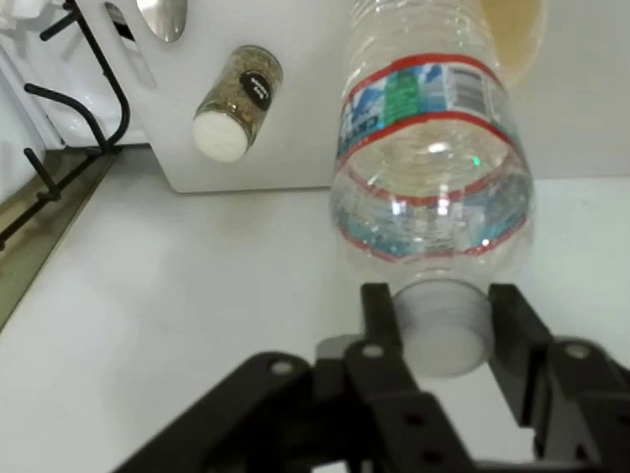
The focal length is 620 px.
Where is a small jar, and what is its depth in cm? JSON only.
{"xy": [232, 110], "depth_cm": 40.5}
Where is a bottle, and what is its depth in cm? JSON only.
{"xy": [433, 180], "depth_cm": 18.0}
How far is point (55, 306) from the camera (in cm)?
53.1
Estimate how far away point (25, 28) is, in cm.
50.4
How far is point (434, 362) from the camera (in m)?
0.163
